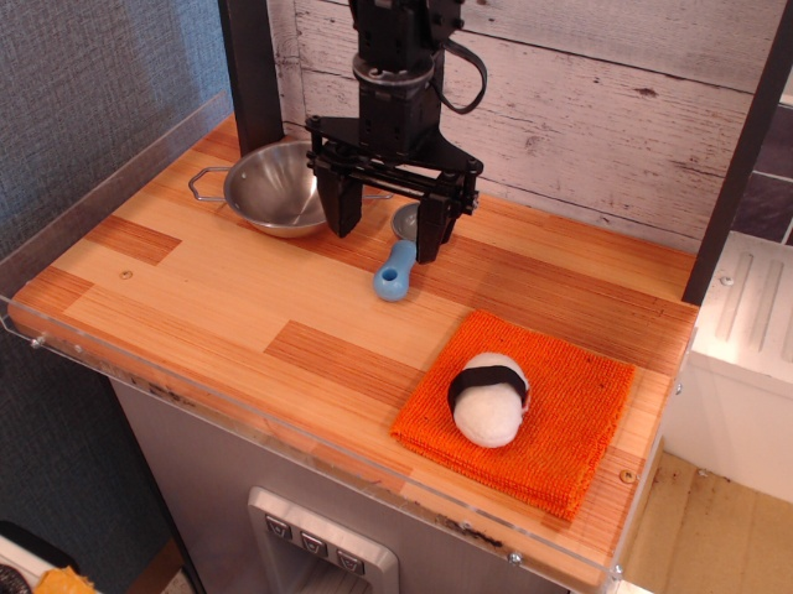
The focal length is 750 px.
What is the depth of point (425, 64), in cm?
36.8
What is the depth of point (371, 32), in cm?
35.1
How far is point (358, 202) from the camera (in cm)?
45.2
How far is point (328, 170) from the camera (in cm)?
41.1
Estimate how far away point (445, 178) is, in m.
0.395
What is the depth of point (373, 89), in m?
0.370
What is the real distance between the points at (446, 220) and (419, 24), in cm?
10.1
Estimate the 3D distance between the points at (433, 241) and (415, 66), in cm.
9.6
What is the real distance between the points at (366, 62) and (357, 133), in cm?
5.0
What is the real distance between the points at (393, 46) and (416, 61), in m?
0.015
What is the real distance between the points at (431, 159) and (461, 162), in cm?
1.5
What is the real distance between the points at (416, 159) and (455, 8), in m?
0.075
